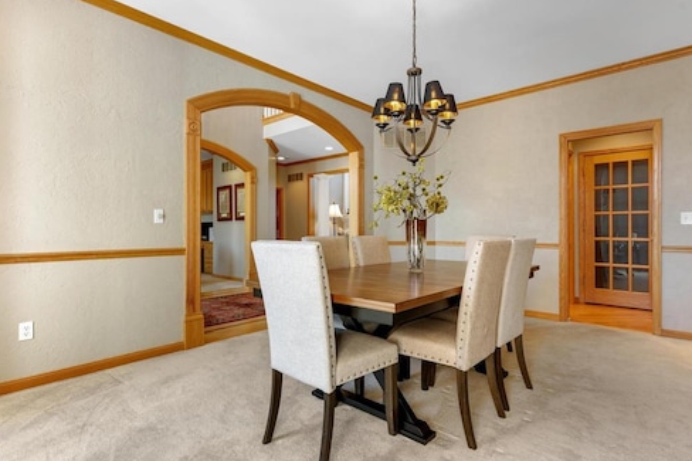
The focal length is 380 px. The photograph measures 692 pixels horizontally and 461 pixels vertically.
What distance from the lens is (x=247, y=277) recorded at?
21.8 feet

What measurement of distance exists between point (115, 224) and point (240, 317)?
1.80m

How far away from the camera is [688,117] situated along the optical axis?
3.44 meters

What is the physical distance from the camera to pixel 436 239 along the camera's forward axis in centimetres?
520

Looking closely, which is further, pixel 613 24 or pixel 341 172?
pixel 341 172

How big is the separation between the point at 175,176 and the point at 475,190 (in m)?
3.46

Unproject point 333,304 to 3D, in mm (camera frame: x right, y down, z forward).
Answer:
(-57, 349, 1820)

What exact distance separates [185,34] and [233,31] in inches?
15.7

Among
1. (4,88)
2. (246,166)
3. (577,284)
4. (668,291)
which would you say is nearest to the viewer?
(4,88)

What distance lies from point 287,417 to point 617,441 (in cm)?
163

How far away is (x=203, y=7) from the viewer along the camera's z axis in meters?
2.81

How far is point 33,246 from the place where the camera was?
97.1 inches

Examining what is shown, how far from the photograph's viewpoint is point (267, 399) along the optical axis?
2.29 m

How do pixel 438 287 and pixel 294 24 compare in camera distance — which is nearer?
pixel 438 287

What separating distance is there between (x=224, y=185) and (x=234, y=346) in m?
4.75

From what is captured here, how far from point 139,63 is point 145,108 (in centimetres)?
34

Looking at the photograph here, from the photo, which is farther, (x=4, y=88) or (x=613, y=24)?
(x=613, y=24)

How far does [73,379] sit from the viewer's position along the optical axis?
8.44 feet

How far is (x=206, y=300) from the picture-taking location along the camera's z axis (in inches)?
204

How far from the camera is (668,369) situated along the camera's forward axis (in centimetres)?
274

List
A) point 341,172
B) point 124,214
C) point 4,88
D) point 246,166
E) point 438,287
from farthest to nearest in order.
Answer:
point 341,172, point 246,166, point 124,214, point 4,88, point 438,287

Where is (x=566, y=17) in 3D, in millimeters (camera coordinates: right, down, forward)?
(1702, -1644, 2905)

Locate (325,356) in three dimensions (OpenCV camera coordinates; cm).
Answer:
(-9, 53, 160)
